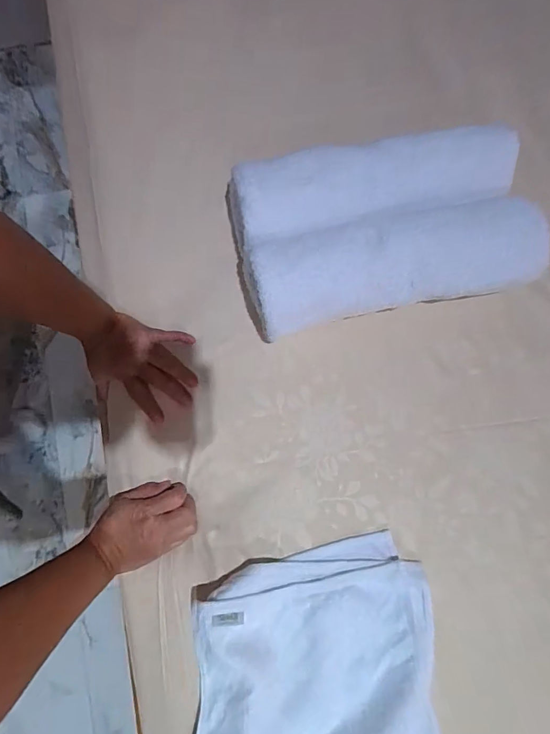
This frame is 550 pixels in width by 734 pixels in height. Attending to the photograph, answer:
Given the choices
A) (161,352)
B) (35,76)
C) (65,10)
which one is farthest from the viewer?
(35,76)

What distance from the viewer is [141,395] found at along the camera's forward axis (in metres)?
0.522

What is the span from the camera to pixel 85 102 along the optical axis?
103.4 centimetres

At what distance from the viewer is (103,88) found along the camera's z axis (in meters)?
0.975

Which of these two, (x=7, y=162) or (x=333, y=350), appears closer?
(x=333, y=350)

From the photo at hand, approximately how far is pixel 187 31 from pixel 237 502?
0.868 metres

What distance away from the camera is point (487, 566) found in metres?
0.480

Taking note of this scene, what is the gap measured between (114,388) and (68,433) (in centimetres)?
50.5

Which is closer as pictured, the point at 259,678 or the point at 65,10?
the point at 259,678

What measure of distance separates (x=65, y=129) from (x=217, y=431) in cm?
108.9

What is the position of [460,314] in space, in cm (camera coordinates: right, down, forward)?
(23.0, -6.6, 51.0)

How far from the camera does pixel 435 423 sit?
499 millimetres

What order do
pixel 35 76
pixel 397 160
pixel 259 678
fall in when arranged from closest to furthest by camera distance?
pixel 259 678 < pixel 397 160 < pixel 35 76

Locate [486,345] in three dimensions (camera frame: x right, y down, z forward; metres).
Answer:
(0.264, -0.027, 0.514)

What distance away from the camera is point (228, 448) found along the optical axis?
0.495 m

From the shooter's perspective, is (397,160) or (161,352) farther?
(161,352)

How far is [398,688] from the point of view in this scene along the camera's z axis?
16.72 inches

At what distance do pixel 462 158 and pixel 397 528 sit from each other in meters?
0.426

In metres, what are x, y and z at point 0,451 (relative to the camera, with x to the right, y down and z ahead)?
(-0.619, 0.190, 0.912)

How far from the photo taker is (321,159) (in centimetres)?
45.3

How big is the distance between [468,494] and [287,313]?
0.988 ft

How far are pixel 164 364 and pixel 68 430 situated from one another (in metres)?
0.562

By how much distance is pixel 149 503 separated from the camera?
1.557 ft
